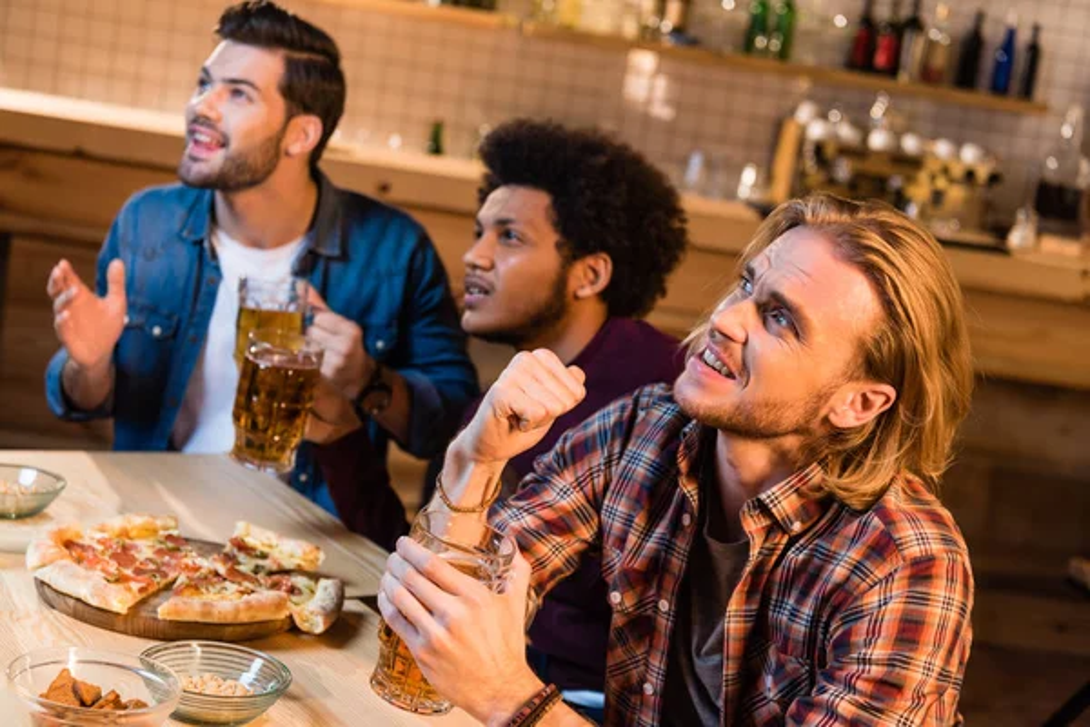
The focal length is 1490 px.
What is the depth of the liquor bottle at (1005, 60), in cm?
566.0
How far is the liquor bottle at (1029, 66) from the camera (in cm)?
564.8
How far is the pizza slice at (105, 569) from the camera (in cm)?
168.6
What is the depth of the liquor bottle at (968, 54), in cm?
566.4
